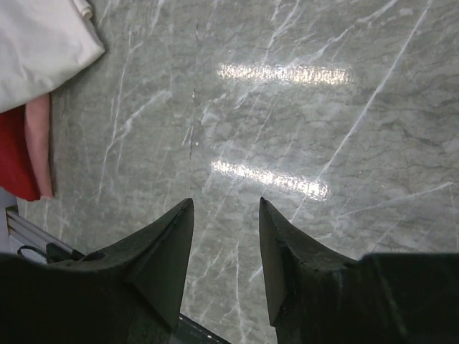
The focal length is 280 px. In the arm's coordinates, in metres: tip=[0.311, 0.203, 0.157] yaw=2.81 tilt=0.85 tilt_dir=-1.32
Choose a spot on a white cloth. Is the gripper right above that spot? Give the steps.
White cloth: pixel (50, 42)
Where the gripper would land: (311, 165)
Offset right in the picture: about -0.358 m
Offset up in the picture: about 0.147 m
Picture right, in the arm's axes = (cos(yaw), sin(yaw)) = (cos(2.81), sin(2.81)) = (-0.946, 0.326)
Picture up, in the arm's axes = (-sin(yaw), cos(yaw)) = (-0.326, -0.946)
Move = offset right * picture right + offset up * picture up = -0.358 * (-0.946, 0.326) + 0.147 * (-0.326, -0.946) = (0.291, -0.256) m
Target = tip + move = (0.311, 0.203) + (0.291, -0.256) = (0.602, -0.053) m
Length of the move = sqrt(0.291^2 + (-0.256)^2) = 0.388 m
Lined up (within 0.02 m)? 0.388 >= 0.02, so no
